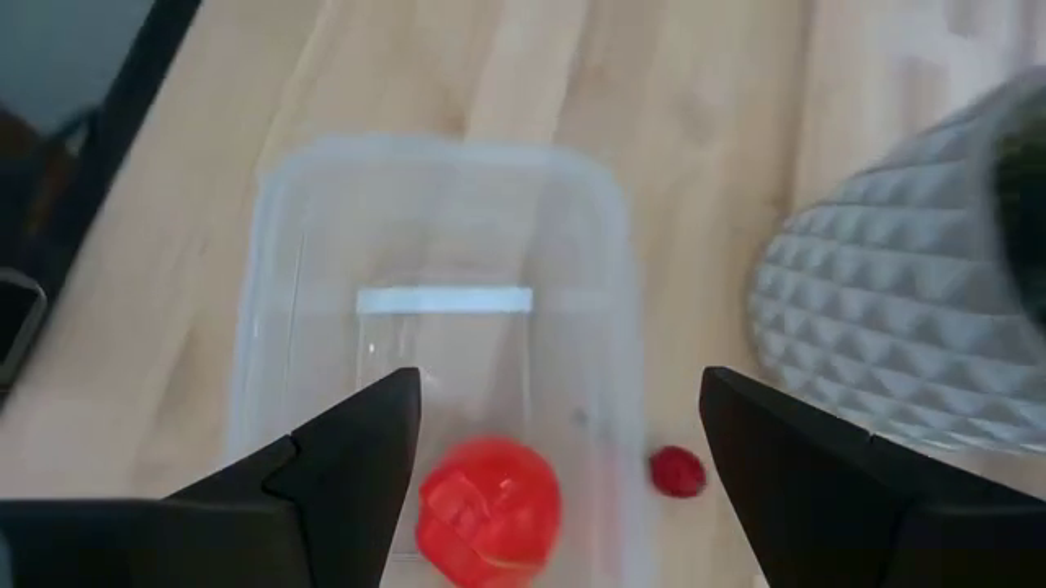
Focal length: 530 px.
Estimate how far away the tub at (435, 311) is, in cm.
24.8
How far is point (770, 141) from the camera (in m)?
0.303
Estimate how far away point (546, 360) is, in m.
0.256
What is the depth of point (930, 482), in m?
0.062
